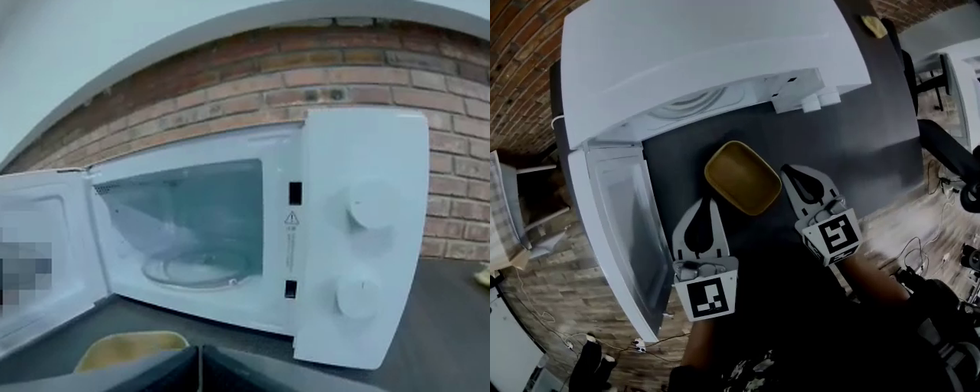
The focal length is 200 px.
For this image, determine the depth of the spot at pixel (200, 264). 14.3 inches
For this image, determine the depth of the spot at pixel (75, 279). 9.5 inches
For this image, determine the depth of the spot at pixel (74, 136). 33.6 inches
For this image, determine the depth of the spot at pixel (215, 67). 25.2 inches
